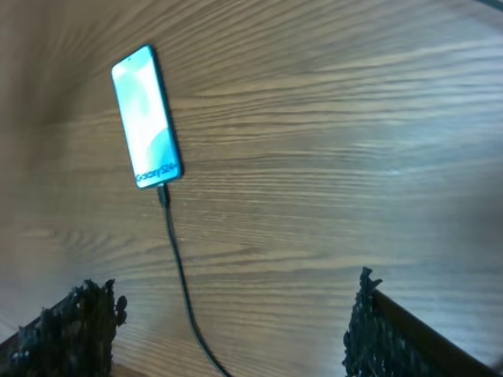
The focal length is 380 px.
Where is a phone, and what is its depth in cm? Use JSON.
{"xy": [138, 83], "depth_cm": 44.1}
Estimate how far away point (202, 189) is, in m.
0.41
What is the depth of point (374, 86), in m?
0.30
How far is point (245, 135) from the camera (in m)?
0.37
